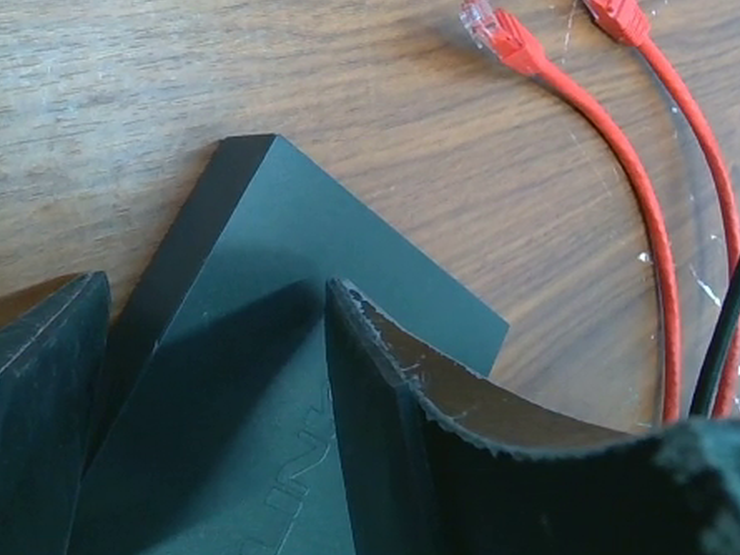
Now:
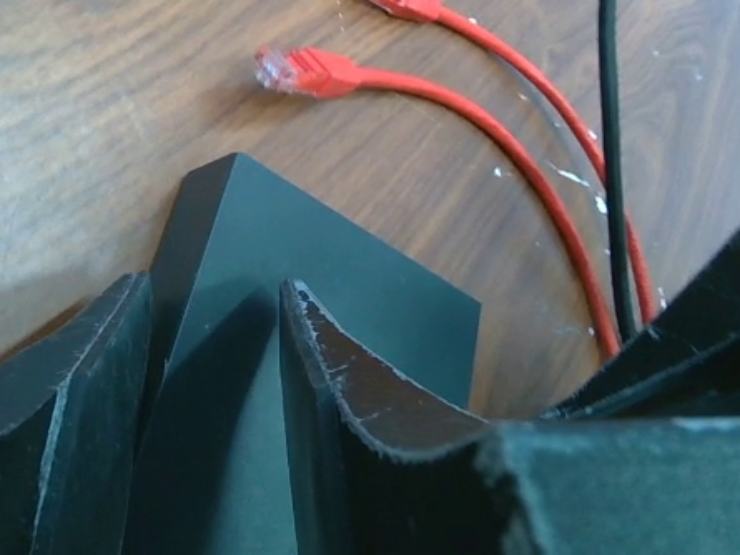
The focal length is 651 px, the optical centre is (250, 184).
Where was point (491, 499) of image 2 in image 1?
on the gripper
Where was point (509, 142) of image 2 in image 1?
[665, 234]
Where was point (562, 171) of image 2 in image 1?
[701, 282]
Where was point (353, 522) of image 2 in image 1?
on the gripper
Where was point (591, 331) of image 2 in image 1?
hidden
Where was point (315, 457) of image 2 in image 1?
on the gripper
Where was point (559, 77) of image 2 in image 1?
[733, 193]
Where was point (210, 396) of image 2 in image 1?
moved
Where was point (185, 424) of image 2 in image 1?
moved
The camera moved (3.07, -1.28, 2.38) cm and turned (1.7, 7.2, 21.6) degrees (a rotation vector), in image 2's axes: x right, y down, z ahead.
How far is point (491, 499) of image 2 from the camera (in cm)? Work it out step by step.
Same point in image 1: it moves with the camera, so can't triangulate
Depth by eye ≈ 3.6 cm
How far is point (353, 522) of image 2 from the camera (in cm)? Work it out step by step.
Same point in image 1: it moves with the camera, so can't triangulate
Depth by eye ≈ 6.1 cm
